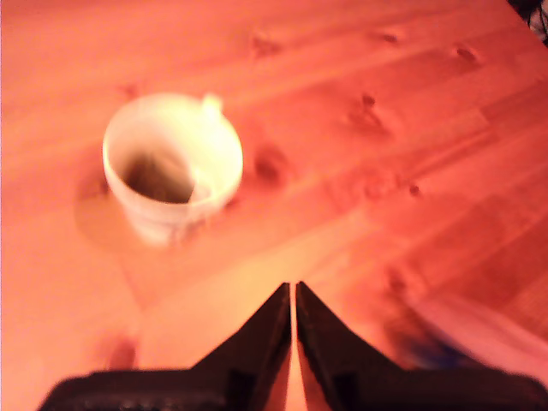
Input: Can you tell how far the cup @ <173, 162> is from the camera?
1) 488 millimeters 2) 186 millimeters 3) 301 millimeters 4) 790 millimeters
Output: 3)
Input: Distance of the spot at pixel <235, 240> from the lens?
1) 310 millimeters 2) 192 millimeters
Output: 1)
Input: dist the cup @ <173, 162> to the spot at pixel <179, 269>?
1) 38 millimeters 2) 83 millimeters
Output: 2)
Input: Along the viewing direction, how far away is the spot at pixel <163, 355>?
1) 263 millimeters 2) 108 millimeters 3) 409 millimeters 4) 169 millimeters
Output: 1)
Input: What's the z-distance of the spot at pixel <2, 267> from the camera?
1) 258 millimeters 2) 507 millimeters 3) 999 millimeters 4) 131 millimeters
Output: 1)
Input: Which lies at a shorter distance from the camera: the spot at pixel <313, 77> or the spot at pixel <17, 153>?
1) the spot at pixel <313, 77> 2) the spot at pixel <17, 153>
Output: 2)
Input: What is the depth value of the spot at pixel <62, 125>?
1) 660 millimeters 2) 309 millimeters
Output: 2)
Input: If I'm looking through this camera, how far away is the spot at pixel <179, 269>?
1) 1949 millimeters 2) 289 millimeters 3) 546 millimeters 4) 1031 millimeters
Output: 2)
